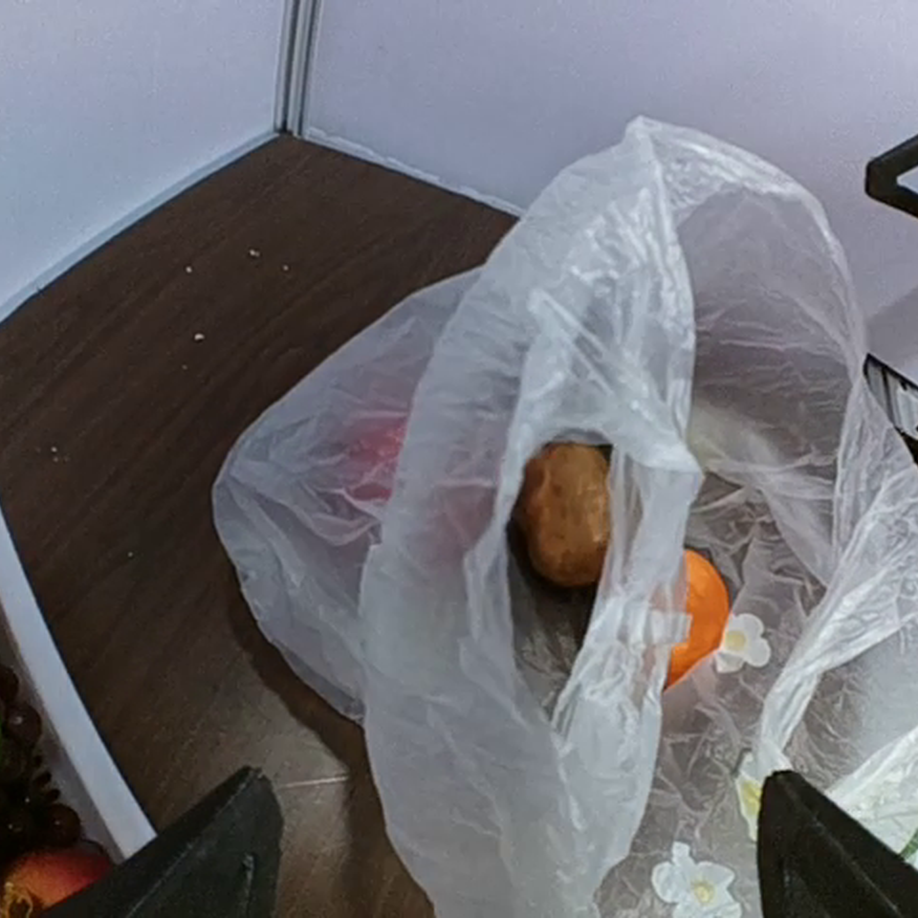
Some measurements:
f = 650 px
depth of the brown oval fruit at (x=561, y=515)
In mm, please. 359 mm
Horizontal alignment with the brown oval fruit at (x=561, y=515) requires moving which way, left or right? right
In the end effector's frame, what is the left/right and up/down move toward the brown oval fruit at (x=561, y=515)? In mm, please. right 24 mm, down 80 mm
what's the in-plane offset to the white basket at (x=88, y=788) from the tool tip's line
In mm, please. left 142 mm, down 75 mm
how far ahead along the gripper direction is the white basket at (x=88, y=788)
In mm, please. 44 mm
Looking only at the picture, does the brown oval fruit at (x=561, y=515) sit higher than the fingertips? yes
